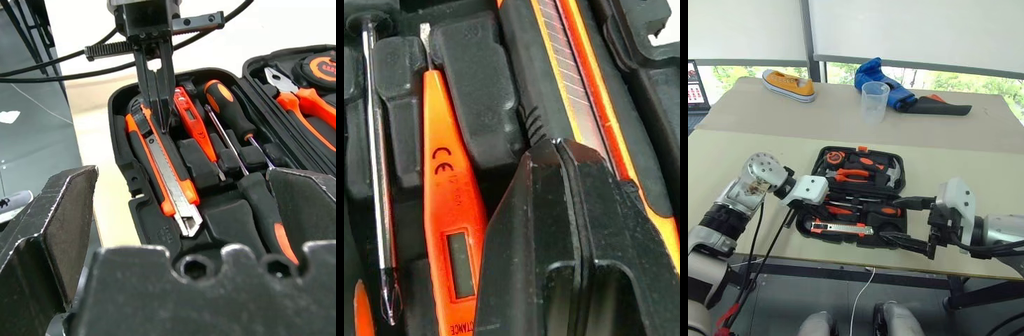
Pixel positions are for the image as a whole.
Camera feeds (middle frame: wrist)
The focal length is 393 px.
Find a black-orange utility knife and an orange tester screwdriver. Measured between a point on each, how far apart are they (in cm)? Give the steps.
Black-orange utility knife: at (545, 63), depth: about 11.2 cm
Orange tester screwdriver: at (449, 210), depth: about 10.5 cm
Offset in the image plane: about 4.8 cm
Depth offset = 11.2 - 10.5 = 0.7 cm
Straight-line distance = sqrt(offset in the image plane^2 + depth offset^2) = sqrt(4.8^2 + 0.7^2) = 4.9 cm
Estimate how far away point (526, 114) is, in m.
0.11
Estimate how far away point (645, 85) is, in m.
0.11
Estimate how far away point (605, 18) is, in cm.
12.1
